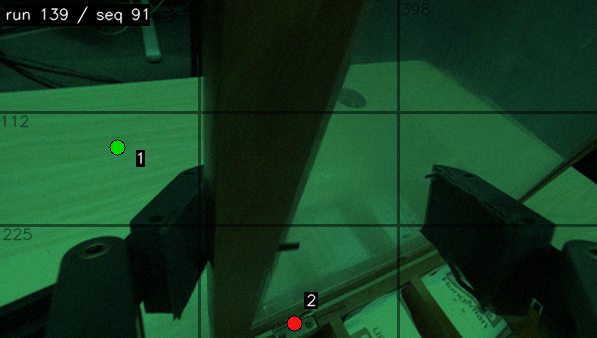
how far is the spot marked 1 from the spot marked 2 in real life 233 millimeters
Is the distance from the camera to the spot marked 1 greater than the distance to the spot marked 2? Yes
